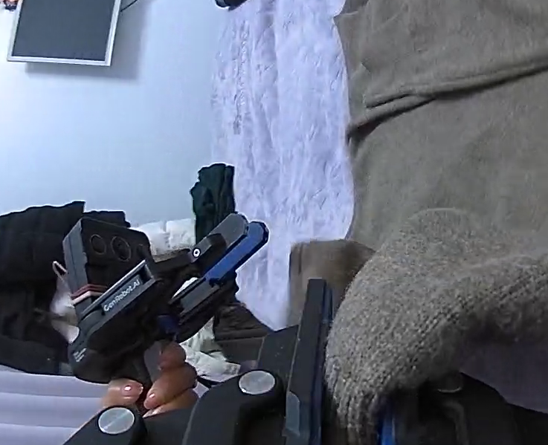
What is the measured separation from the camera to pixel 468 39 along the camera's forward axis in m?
0.27

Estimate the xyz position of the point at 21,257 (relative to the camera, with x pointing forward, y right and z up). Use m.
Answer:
(1.157, -0.720, -0.114)

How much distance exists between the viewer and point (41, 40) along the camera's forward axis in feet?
4.38

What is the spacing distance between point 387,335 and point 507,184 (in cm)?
19.2

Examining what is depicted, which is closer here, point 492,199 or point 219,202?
point 492,199

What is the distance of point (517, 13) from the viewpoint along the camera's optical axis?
0.721 ft

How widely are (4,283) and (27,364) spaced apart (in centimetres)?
23.6

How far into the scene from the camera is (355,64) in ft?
1.39

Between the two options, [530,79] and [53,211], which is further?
[53,211]

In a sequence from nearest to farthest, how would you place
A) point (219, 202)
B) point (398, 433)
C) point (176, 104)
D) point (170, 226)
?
point (398, 433)
point (219, 202)
point (170, 226)
point (176, 104)

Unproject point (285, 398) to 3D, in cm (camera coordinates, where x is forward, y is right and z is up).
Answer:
(8.4, 0.1, -3.4)

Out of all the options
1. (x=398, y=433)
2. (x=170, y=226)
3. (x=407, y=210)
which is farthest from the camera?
(x=170, y=226)

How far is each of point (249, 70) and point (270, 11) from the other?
4.74 inches

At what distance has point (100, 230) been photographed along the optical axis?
1.167 feet

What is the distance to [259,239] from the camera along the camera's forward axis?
0.33m

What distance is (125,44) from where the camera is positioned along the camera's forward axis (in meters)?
1.46

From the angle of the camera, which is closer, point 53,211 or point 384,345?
point 384,345

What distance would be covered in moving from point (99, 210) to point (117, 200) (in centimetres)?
7.4

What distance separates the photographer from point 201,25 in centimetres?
153.2

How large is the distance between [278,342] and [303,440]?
0.03 metres

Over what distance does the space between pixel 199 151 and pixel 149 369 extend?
52.26 inches

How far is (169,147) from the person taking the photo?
1.55 m

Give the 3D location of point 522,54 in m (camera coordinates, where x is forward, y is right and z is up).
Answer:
(0.222, 0.141, 0.096)
